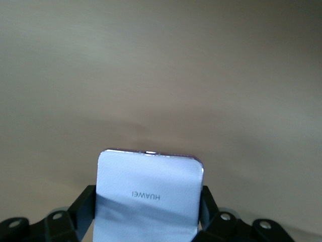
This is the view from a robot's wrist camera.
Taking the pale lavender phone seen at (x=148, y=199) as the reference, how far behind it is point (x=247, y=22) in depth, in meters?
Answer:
roughly 0.068 m
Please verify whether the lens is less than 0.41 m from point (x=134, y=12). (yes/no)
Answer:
yes
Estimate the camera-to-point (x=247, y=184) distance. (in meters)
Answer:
roughly 0.233 m
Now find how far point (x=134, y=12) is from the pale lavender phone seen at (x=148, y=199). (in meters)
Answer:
roughly 0.182 m
